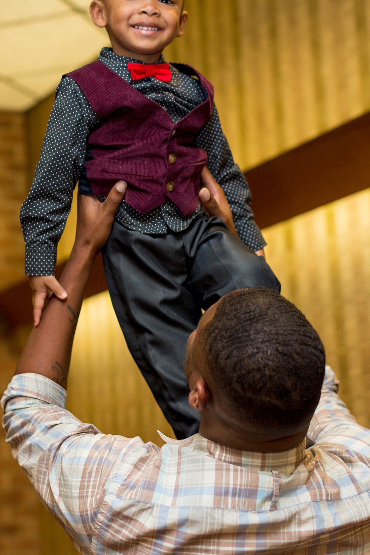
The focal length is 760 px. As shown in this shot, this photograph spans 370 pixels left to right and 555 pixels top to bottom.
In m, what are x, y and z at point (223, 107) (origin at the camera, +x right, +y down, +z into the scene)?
(0.19, -0.83, 3.69)

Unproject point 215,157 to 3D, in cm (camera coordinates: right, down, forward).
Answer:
(6, -25, 159)

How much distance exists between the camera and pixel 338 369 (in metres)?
3.03

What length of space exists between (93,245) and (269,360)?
0.52m

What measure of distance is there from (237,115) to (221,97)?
19 cm

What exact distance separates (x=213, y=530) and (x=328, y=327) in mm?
2168

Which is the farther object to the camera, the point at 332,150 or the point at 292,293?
the point at 292,293

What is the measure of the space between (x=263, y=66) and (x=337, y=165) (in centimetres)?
87

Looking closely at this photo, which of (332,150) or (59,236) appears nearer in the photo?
(59,236)

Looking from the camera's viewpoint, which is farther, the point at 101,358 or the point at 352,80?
the point at 101,358

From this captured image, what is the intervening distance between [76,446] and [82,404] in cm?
374

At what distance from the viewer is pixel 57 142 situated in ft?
4.46

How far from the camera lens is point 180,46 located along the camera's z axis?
405 centimetres

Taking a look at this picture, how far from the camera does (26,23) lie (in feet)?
13.5

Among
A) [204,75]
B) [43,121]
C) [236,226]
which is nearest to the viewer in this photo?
[236,226]

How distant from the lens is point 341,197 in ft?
9.72

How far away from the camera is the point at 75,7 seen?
398cm

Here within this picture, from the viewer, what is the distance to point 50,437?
42.6 inches

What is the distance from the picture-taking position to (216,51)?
12.3 ft

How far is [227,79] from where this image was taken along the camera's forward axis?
12.0ft

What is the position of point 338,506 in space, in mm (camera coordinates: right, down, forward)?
(207, 308, 1045)

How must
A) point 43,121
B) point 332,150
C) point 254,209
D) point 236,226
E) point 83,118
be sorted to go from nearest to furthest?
point 83,118 < point 236,226 < point 332,150 < point 254,209 < point 43,121

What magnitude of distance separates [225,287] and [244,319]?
38 cm
